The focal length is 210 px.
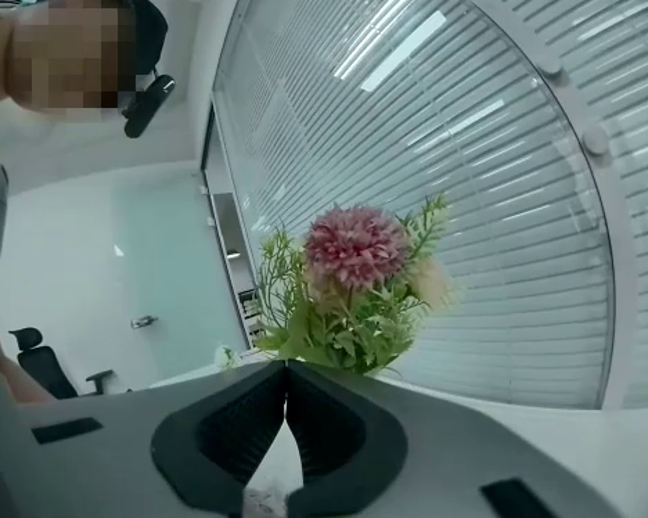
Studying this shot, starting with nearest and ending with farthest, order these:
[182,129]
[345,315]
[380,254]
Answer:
[380,254] → [345,315] → [182,129]

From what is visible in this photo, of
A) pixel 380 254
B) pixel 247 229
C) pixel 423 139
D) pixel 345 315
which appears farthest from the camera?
pixel 247 229

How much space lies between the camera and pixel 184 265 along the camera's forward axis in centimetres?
154.3

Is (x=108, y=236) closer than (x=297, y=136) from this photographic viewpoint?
No

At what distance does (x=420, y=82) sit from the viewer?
0.28 m

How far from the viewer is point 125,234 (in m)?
1.28

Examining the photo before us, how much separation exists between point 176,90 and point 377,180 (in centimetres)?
279.1

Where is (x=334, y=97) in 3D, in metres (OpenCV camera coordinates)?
(0.036, -0.382, 0.426)

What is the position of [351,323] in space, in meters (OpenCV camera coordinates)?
(0.019, 0.044, 0.142)

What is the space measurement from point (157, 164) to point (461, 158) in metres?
2.33

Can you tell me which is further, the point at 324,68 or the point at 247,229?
the point at 247,229

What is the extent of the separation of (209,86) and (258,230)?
1145mm

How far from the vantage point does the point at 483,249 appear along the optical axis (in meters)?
0.29

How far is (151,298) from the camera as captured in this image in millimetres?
1343

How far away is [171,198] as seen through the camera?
155.4 centimetres

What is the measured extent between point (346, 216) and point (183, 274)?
6.061ft

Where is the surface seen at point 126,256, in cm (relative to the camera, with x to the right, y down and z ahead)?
(-161.1, -0.6, 127.1)

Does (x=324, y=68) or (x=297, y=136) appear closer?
(x=324, y=68)

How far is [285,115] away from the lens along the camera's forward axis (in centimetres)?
57.7

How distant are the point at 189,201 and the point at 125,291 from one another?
38.62 inches

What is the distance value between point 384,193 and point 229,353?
2.268ft

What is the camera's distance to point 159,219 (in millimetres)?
1474

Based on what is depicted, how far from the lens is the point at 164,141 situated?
1599 millimetres
